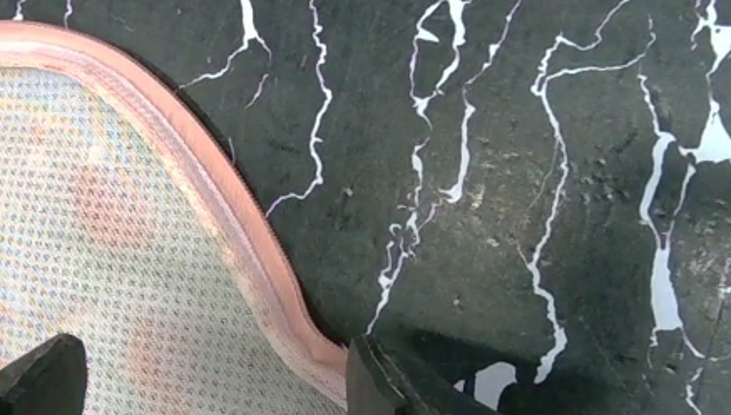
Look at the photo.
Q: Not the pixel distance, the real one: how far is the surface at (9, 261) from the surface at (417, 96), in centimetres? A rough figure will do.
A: 13 cm
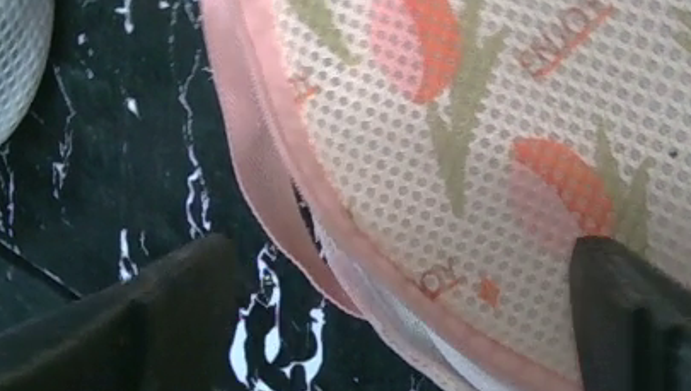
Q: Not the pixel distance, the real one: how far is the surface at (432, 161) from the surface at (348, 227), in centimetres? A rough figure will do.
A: 3 cm
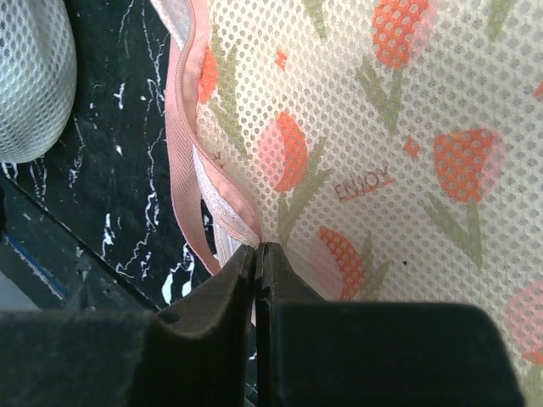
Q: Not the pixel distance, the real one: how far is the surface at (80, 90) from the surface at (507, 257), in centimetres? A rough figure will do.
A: 25 cm
